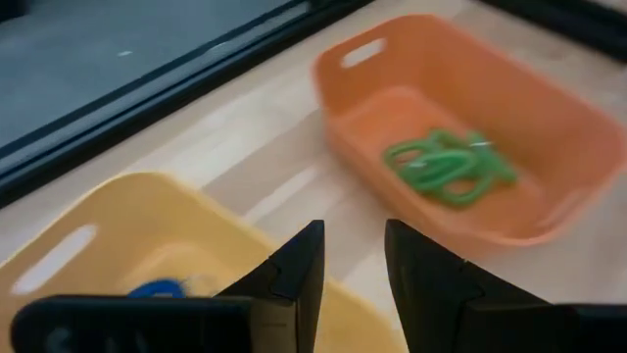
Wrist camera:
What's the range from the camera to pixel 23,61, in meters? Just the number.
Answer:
1.784
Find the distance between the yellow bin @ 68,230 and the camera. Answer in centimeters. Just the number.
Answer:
18.3
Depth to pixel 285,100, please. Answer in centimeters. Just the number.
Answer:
34.1
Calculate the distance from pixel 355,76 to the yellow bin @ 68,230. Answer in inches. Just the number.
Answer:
9.8
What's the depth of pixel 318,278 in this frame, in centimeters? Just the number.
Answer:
9.0
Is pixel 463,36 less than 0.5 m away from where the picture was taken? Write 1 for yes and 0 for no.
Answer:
1
